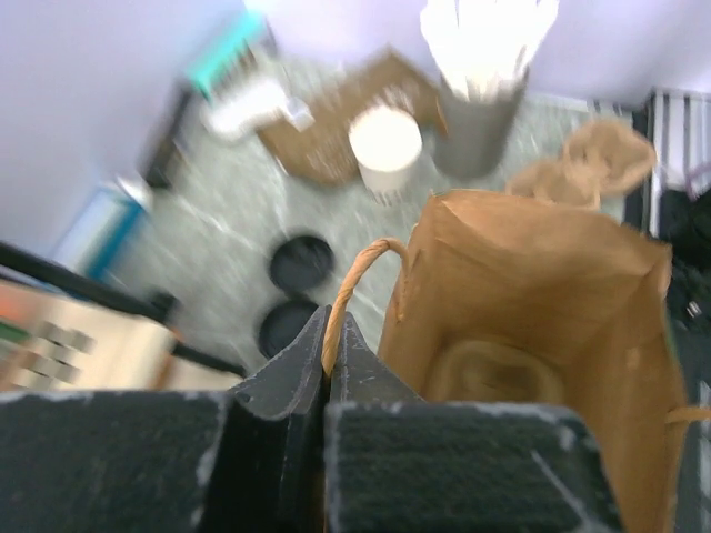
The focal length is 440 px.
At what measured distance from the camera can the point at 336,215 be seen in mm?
637

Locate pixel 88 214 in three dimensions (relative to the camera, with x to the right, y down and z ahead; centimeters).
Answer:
(-38.4, -7.9, 62.3)

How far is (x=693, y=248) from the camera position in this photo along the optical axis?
51.7 centimetres

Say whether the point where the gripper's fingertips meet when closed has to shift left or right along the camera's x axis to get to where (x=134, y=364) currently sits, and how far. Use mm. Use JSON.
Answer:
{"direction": "left", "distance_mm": 160}

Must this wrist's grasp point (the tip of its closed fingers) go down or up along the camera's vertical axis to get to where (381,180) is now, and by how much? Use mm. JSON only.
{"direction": "up", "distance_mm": 134}

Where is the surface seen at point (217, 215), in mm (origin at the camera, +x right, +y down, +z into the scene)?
(-206, -80, 654)

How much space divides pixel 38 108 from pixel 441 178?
528 mm

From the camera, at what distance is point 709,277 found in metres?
0.535

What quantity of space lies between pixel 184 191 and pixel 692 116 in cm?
79.5

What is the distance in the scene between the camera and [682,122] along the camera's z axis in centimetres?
66.1

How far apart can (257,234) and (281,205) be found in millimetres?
59

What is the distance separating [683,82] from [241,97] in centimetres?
70.4

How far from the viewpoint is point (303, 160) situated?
2.177 feet

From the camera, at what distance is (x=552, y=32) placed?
0.657 m

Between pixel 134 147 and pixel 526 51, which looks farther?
pixel 134 147

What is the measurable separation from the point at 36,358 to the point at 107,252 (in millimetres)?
321

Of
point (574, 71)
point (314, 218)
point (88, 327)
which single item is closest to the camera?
point (88, 327)

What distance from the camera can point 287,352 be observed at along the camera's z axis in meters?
0.104

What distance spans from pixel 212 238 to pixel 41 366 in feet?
1.094

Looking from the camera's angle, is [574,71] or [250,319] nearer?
[250,319]

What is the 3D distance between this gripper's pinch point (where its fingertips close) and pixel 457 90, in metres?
0.447

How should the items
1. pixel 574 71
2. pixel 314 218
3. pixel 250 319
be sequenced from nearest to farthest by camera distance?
pixel 250 319 → pixel 314 218 → pixel 574 71

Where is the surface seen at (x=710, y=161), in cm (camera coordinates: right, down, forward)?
(51.7, -15.6, 62.4)

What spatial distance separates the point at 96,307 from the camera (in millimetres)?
343

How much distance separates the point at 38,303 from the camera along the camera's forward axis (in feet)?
1.142

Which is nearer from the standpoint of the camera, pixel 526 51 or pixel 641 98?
pixel 526 51

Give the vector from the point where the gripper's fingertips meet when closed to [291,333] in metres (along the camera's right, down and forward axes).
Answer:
(-0.074, 0.065, 0.410)
